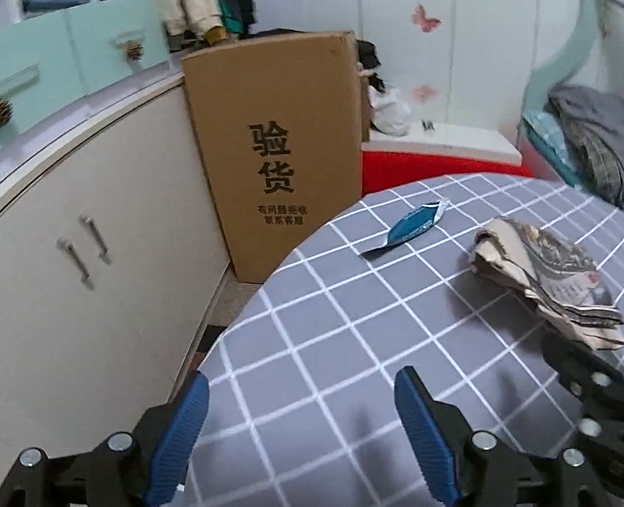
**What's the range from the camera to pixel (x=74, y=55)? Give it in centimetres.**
~49.6 centimetres

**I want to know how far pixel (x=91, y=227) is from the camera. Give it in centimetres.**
~53.8 centimetres

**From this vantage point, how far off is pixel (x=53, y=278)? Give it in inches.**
~17.8 inches

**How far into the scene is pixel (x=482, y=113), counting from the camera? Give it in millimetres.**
~1325 millimetres

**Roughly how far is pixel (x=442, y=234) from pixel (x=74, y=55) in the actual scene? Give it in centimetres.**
~79.6 centimetres

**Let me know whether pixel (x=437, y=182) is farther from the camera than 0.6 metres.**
no

